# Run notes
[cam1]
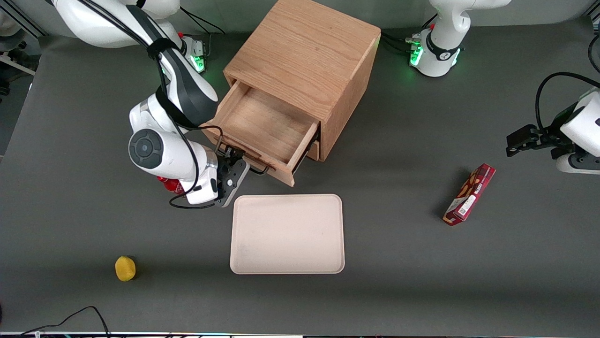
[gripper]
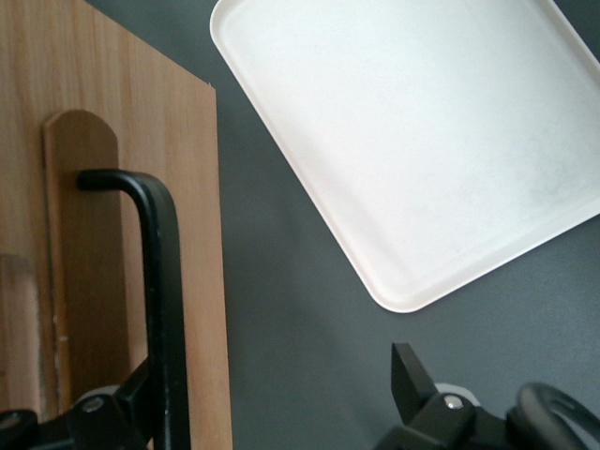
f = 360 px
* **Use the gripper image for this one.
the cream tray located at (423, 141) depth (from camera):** 35 centimeters.
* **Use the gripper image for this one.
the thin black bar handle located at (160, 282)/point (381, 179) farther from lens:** Point (381, 179).
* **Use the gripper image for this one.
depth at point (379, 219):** 36 centimeters.
